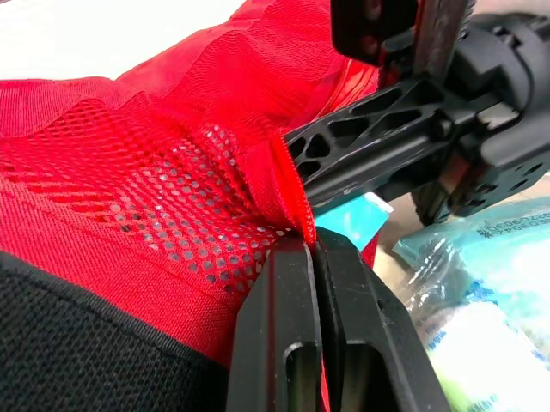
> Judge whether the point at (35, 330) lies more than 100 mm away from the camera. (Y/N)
N.
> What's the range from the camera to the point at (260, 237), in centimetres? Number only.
10.1
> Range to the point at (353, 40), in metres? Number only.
0.132
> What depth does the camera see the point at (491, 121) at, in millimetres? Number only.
99
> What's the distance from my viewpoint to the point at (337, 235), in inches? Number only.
3.4
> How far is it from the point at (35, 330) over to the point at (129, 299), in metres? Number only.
0.019
